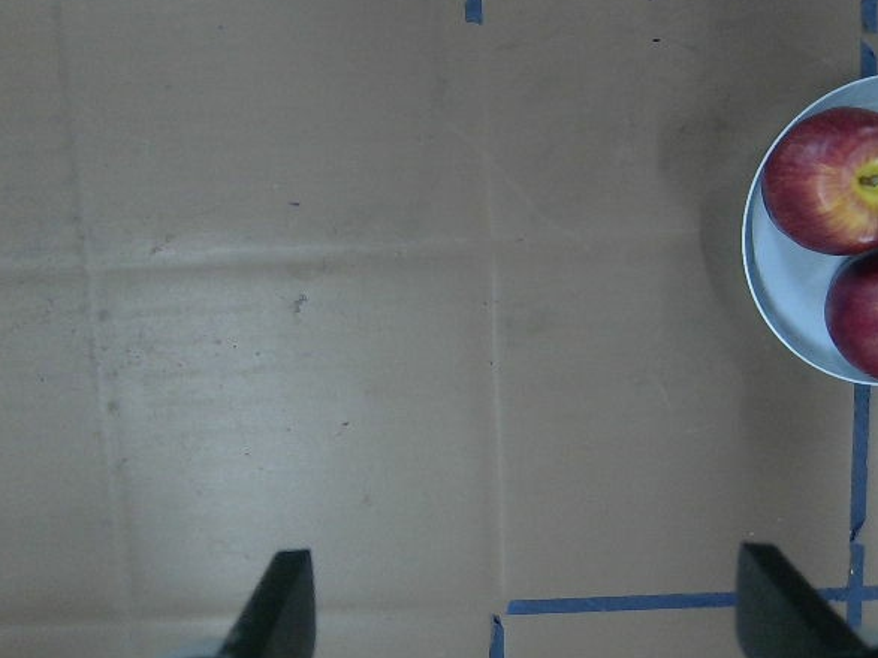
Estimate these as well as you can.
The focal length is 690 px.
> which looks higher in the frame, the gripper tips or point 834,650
The gripper tips.
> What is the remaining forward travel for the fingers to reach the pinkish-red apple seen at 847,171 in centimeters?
Roughly 20.6 centimeters.
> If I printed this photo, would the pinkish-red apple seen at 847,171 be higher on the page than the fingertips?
Yes.
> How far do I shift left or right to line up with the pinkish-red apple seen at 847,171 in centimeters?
Right 17.8 centimeters.
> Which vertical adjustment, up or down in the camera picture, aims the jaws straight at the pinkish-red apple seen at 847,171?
Up.
